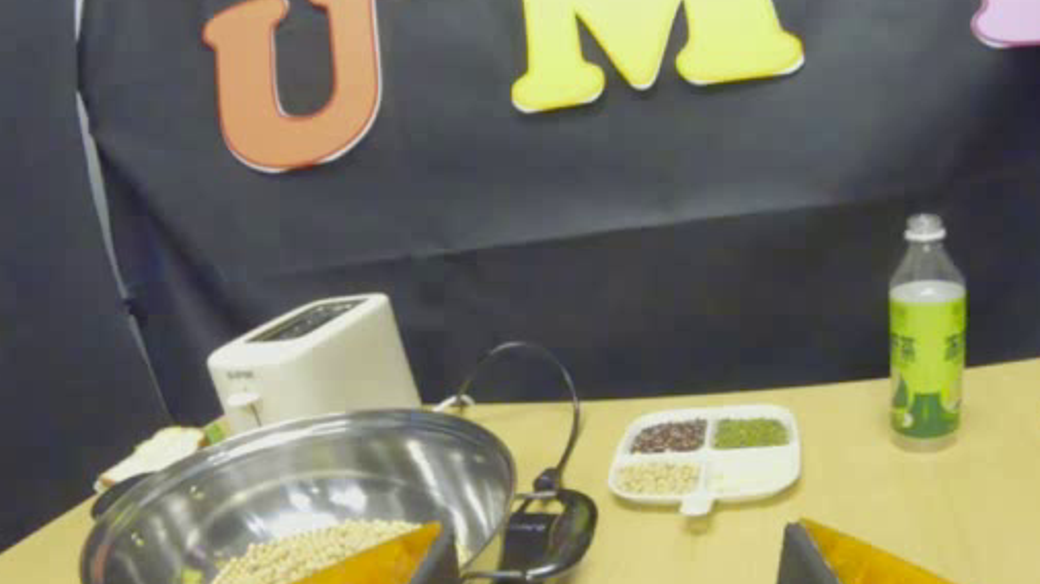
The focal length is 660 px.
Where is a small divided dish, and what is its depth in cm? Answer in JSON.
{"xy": [703, 457], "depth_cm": 54.0}
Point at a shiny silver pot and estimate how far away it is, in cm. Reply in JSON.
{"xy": [375, 463], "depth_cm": 39.0}
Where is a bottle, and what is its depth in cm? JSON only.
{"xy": [923, 282], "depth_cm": 46.9}
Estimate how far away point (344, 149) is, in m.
0.804
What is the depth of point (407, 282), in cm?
82.8
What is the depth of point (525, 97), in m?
0.796
